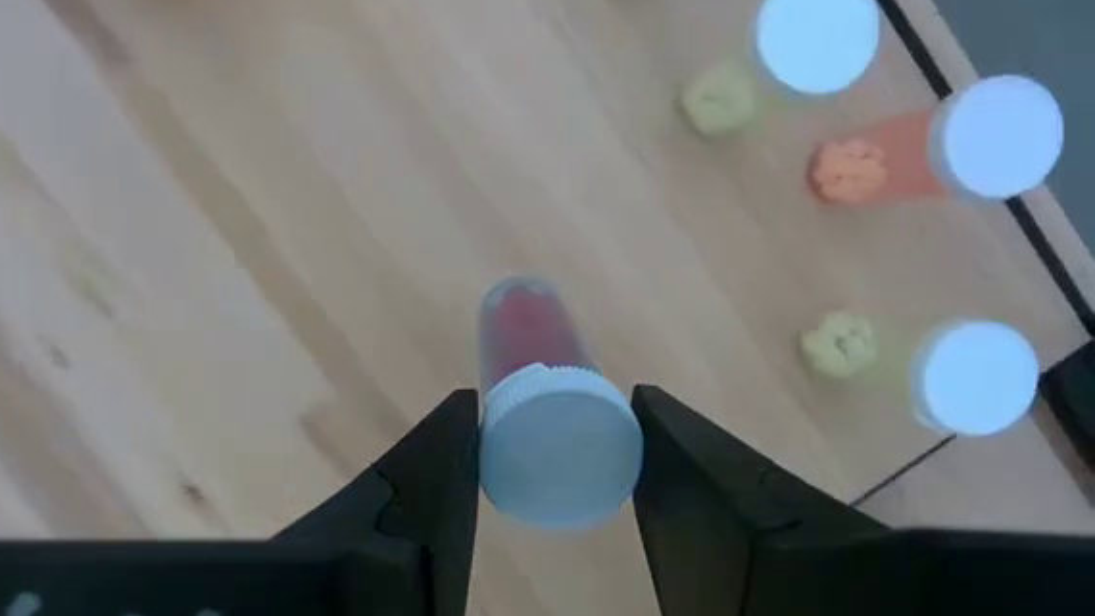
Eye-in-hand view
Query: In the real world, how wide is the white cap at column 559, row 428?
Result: 0.9 inches
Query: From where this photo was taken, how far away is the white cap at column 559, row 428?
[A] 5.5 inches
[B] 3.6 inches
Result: [B]
